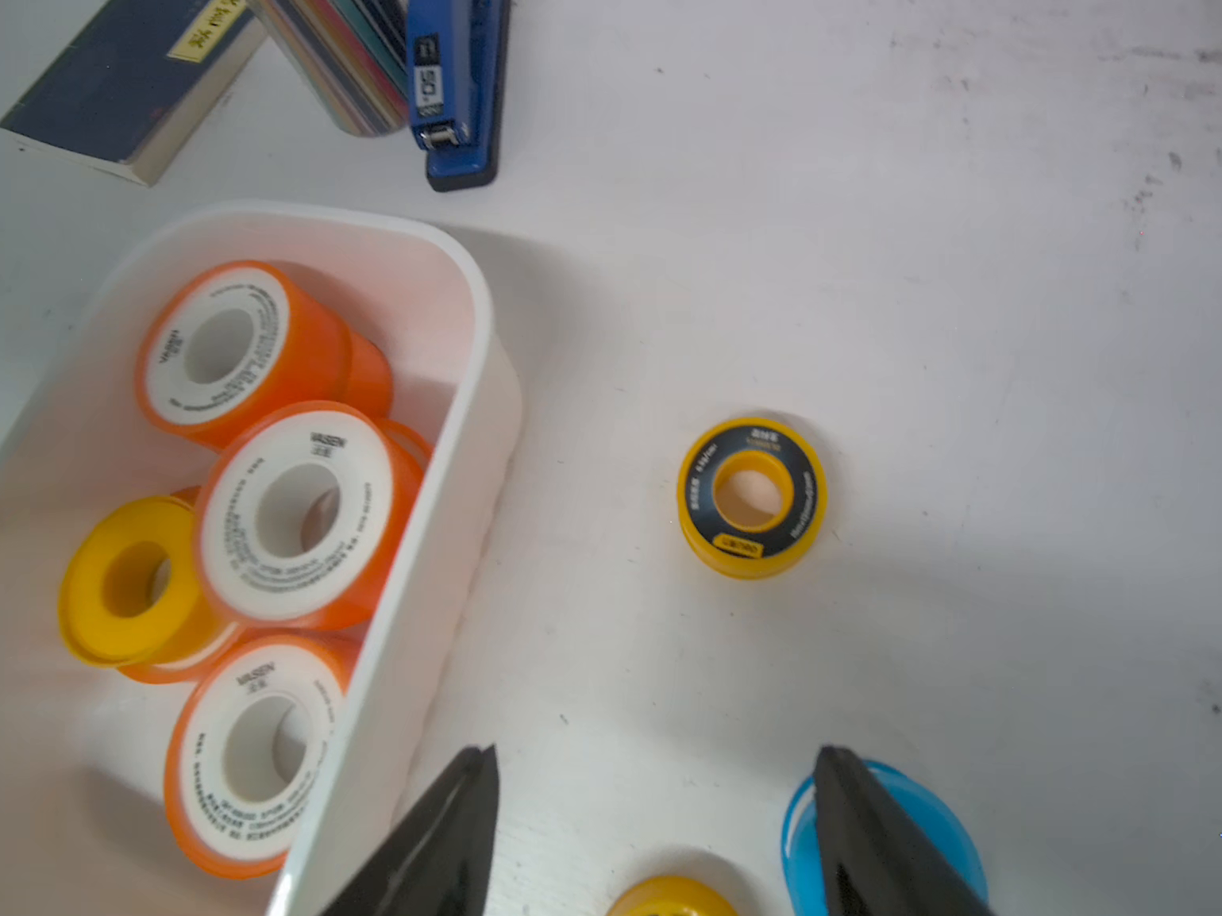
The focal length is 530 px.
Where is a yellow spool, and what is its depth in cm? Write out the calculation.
Pixel: (124, 623)
Edges: (111, 514), (152, 663)
Size in pixels = sqrt((152 - 111)^2 + (663 - 514)^2) = 155 px
Physical size ≈ 5.7 cm
Depth = focal length * physical size / size in pixels = 530 * 5.7 / 155 = 19.5 cm
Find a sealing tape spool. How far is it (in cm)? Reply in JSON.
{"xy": [245, 348], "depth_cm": 21.0}
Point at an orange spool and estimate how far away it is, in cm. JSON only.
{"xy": [309, 494], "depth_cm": 18.5}
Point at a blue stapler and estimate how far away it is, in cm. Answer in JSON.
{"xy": [446, 74], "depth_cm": 25.5}
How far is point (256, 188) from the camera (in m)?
0.305
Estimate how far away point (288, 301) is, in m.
0.203
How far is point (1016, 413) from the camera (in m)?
0.211
